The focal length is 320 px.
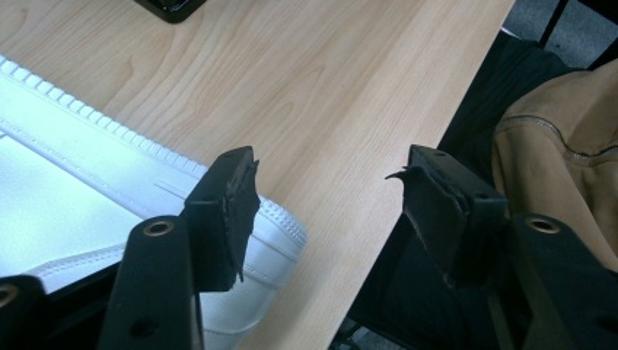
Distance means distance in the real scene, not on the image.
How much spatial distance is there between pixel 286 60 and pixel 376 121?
98 millimetres

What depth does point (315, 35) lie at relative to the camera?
298 mm

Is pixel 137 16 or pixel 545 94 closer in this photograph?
pixel 137 16

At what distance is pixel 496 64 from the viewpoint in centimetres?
43.3

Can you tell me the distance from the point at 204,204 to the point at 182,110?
0.205m

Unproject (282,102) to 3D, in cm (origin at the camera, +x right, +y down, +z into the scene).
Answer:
(-2.3, -6.2, 27.1)

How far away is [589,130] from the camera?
32.5cm

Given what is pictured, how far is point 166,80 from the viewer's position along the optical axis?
0.860 feet

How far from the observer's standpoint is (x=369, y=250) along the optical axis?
9.64 inches

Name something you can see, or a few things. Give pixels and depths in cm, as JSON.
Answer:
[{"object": "tan sleeve", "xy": [569, 131], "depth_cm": 32.2}]

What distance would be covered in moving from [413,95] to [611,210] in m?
0.203

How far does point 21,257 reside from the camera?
0.201 metres

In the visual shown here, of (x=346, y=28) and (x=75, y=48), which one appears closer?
(x=75, y=48)

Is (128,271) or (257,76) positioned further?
(257,76)

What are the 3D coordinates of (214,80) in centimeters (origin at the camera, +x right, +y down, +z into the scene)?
(-8.0, -8.0, 26.8)

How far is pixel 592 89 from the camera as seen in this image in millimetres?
341

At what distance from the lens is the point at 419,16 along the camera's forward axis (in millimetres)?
326

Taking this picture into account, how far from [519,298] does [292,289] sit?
0.598 ft
